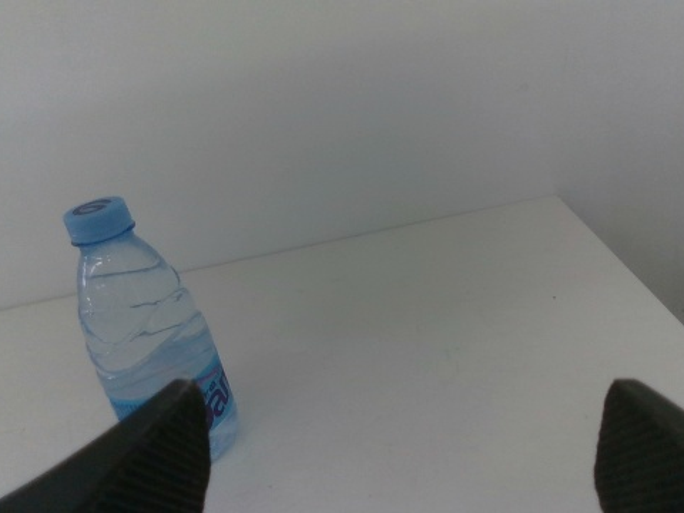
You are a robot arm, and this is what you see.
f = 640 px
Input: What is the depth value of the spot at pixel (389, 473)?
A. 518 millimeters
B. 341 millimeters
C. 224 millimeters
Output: B. 341 millimeters
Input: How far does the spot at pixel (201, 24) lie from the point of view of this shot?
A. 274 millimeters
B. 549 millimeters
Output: B. 549 millimeters
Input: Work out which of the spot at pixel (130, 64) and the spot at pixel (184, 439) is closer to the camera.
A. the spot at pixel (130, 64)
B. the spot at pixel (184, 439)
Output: B. the spot at pixel (184, 439)
